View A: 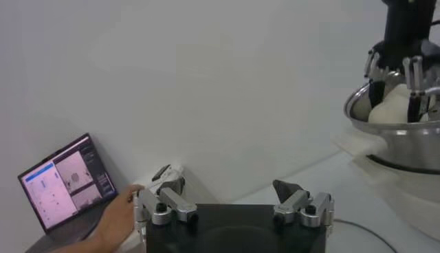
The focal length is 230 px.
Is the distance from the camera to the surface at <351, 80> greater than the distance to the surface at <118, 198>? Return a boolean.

true

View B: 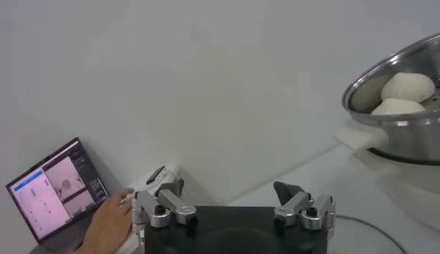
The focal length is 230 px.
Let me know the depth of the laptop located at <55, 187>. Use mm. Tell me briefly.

The laptop located at <55, 187> sits about 794 mm away.

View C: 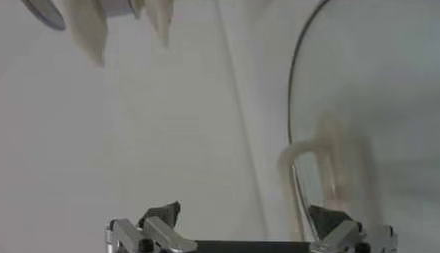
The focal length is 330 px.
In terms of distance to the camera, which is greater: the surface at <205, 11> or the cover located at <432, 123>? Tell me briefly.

The surface at <205, 11> is farther.

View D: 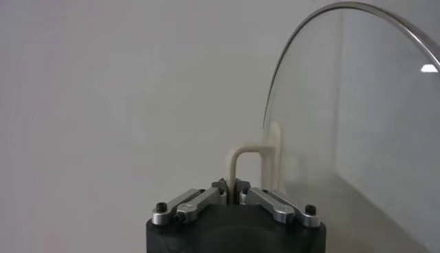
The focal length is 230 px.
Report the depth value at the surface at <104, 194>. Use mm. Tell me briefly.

Estimated at 518 mm.

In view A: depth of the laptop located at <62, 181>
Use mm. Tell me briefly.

819 mm from the camera.

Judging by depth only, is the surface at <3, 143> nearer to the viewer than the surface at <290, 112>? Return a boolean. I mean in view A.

false

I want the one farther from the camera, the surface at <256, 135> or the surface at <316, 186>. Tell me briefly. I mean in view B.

It's the surface at <256, 135>.

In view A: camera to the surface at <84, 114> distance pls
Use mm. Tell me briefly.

It's 777 mm away.

